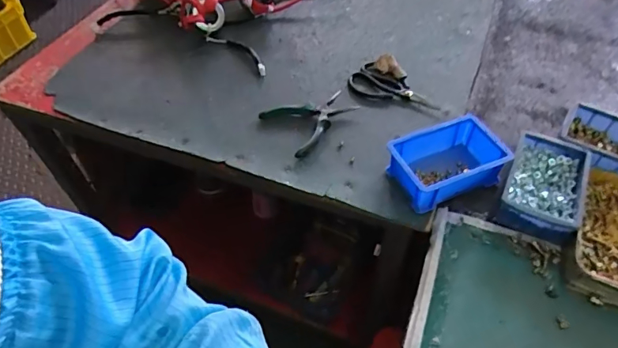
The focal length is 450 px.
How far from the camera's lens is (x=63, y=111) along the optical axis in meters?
0.753

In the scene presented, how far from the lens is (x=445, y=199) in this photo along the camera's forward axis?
0.619m

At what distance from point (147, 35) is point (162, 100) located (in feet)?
0.727

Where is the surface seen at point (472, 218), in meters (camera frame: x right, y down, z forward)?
(0.223, 0.061, 0.609)

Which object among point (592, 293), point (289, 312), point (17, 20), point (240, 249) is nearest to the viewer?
point (592, 293)

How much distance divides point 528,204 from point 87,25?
88.9cm

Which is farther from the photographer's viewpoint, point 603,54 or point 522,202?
point 603,54

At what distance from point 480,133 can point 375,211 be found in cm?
20.5

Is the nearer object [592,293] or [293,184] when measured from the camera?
[592,293]

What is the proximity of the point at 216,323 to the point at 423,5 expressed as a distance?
0.923m

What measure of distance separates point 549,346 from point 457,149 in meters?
0.299

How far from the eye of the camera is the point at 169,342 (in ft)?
0.840

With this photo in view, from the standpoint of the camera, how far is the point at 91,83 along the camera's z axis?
2.602ft

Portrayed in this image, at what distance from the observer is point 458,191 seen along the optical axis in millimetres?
612

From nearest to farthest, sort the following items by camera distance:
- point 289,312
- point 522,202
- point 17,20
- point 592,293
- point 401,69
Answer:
1. point 592,293
2. point 522,202
3. point 401,69
4. point 289,312
5. point 17,20

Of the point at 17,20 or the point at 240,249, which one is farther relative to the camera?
the point at 17,20

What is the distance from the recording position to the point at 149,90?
0.784m

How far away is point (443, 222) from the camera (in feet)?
1.989

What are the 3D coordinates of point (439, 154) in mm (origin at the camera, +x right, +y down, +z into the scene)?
(197, -29, 679)

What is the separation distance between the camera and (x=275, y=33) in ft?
3.030

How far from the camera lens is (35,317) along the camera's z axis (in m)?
0.209

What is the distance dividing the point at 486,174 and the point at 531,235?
96 mm

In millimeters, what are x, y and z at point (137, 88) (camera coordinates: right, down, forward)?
(-301, -150, 788)
